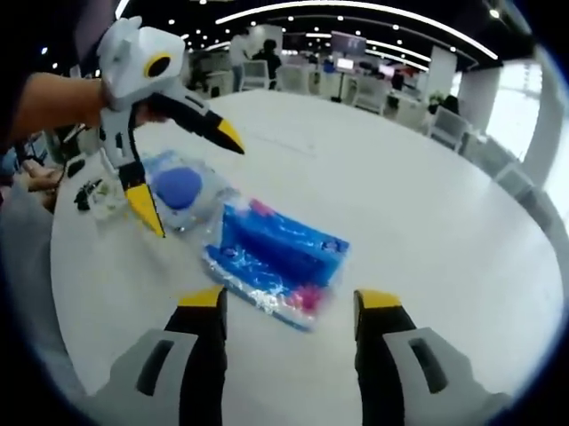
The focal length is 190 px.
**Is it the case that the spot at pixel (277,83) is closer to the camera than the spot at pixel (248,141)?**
no

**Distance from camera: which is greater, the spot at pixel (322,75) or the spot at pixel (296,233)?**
spot at pixel (322,75)

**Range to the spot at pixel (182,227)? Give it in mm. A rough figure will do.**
212

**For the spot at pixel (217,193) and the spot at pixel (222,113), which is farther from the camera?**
spot at pixel (222,113)

